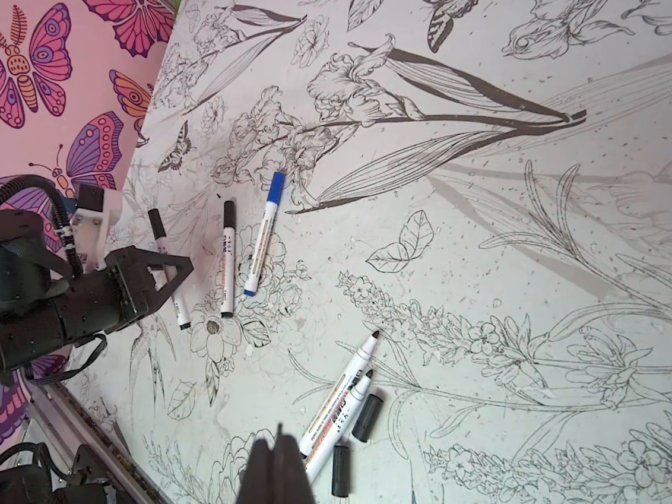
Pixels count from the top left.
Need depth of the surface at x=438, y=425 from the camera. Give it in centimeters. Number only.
32.5
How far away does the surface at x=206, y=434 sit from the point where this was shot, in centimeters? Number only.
43.7
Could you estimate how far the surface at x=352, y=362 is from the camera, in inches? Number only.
14.1
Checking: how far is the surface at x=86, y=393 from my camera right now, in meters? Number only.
0.576
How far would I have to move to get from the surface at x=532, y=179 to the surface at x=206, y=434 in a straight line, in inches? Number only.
15.4
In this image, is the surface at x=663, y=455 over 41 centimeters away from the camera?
no
